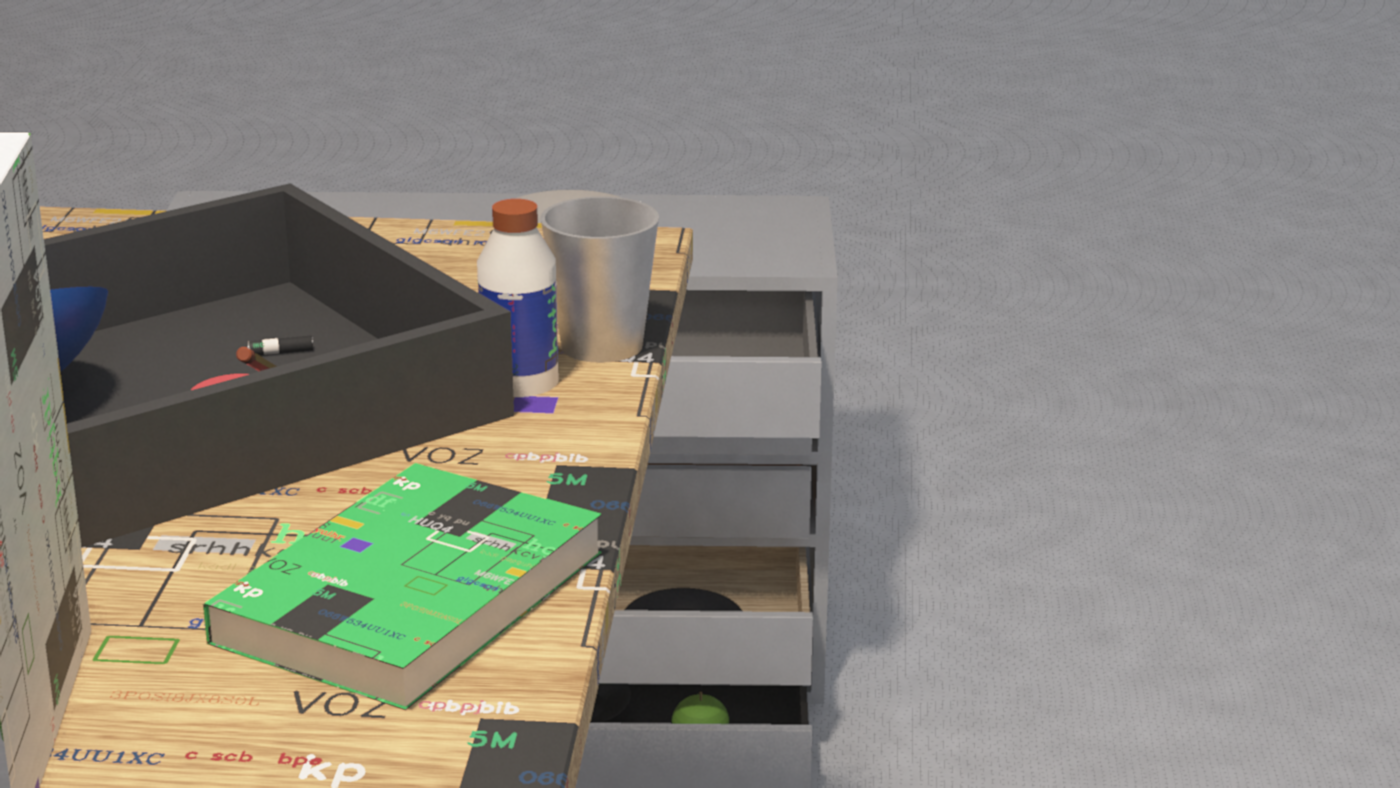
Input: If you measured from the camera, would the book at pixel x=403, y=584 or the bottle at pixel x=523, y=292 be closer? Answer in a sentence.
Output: Between the book at pixel x=403, y=584 and the bottle at pixel x=523, y=292, the one that comes first in depth is the book.
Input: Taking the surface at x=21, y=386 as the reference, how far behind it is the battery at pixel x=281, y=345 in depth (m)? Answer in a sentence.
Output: The depth of the battery at pixel x=281, y=345 exceeds that of the surface at x=21, y=386 by 0.48 m.
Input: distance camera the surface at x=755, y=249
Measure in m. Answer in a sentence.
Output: The camera is separated from the surface at x=755, y=249 by 2.64 m.
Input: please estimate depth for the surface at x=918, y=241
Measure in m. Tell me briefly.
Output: The scene depth at the surface at x=918, y=241 is 4.17 m.
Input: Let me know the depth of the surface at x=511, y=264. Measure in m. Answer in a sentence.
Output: The range from the camera to the surface at x=511, y=264 is 1.54 m.
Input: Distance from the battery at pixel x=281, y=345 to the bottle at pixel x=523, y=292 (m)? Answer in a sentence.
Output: The 3D distance between the bottle at pixel x=523, y=292 and the battery at pixel x=281, y=345 comes to 0.19 m.
